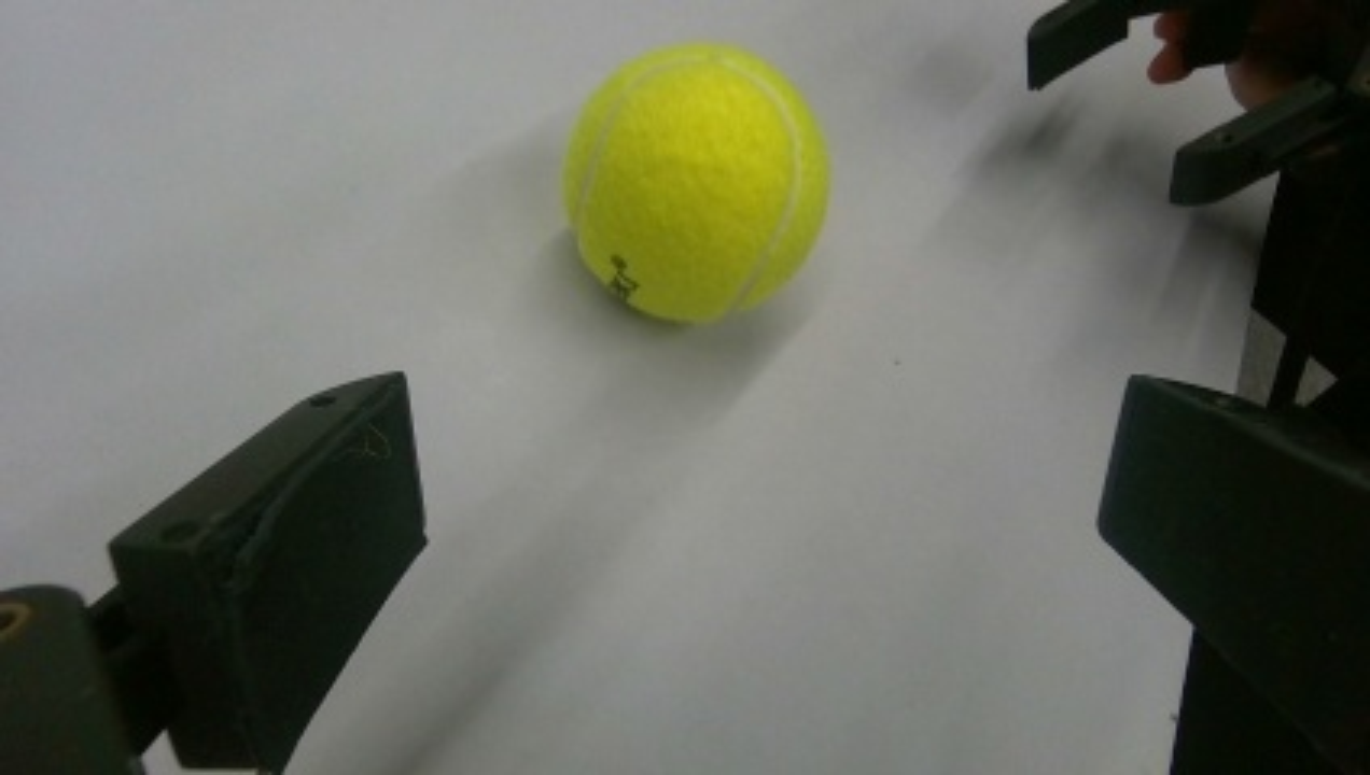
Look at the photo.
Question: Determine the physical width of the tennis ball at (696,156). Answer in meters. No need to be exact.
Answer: 0.06 m

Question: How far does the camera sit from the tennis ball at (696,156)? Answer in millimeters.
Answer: 144 mm

